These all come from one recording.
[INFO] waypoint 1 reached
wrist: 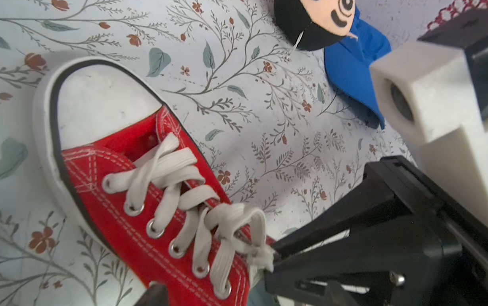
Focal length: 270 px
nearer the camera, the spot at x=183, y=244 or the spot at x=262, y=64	the spot at x=183, y=244
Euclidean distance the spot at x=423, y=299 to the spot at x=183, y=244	11.9 centimeters
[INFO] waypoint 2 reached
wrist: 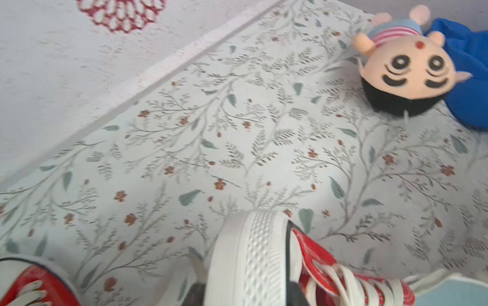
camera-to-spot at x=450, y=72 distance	35.9 centimeters
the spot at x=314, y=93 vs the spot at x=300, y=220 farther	the spot at x=314, y=93
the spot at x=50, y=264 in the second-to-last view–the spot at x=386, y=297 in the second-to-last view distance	17.5 centimeters
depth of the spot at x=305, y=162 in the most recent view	38.1 centimeters
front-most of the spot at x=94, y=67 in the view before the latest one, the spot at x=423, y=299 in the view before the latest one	the spot at x=423, y=299 in the view before the latest one
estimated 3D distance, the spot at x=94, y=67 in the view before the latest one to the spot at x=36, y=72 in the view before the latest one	4.4 centimeters
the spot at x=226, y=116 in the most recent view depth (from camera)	44.1 centimeters
